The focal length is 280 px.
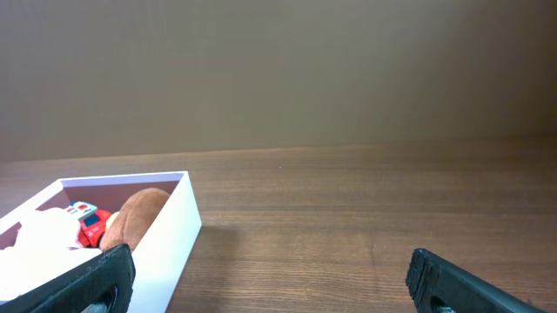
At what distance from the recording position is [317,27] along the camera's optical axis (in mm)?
523

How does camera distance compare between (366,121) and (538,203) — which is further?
(366,121)

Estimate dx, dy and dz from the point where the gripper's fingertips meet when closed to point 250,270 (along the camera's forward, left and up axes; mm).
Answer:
(236, 30, -101)

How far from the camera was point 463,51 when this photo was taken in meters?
0.521

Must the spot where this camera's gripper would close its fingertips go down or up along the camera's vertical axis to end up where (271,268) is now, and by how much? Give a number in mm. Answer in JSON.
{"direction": "down", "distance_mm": 98}

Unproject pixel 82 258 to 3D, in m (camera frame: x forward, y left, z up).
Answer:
(0.273, 0.190, -0.101)

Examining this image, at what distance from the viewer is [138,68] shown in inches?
23.16

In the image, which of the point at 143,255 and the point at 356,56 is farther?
the point at 356,56

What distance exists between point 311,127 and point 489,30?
0.366m

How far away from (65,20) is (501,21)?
0.818m

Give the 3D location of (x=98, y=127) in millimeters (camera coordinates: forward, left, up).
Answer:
(661, 418, 66)

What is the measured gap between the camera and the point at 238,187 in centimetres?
50.5

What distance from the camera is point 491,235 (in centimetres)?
34.7

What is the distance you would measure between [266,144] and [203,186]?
187 mm

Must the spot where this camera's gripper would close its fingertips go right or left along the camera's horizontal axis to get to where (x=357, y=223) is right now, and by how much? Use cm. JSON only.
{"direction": "right", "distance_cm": 11.2}

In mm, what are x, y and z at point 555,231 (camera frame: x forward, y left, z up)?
(342, -341, -93)

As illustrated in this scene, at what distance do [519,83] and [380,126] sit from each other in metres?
0.264

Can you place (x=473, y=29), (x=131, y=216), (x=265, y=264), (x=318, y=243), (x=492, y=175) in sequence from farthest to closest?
(x=473, y=29) > (x=492, y=175) > (x=318, y=243) > (x=265, y=264) > (x=131, y=216)

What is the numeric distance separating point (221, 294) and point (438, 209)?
31.3 cm

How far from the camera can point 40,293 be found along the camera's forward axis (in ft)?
0.201

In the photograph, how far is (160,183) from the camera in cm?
38.2

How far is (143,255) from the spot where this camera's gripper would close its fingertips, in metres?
0.202

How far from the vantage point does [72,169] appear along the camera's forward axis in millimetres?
648

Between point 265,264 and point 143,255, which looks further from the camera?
point 265,264

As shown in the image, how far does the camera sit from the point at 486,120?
57.6cm

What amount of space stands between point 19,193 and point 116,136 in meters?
0.211

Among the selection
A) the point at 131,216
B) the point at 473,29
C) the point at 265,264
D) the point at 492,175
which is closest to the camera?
the point at 131,216
